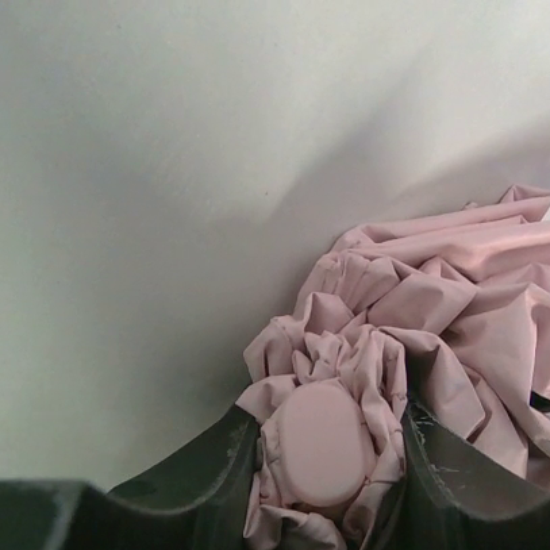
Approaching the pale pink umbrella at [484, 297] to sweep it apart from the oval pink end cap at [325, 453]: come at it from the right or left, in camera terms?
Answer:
left
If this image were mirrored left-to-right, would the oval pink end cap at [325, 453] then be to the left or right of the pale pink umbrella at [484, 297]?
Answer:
right
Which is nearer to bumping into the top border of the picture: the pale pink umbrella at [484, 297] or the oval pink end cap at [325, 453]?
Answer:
the pale pink umbrella
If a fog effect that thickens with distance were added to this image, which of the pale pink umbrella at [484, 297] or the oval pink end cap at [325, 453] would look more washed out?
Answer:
the pale pink umbrella
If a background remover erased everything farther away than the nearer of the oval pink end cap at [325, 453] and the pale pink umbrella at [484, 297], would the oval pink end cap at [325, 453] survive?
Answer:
yes
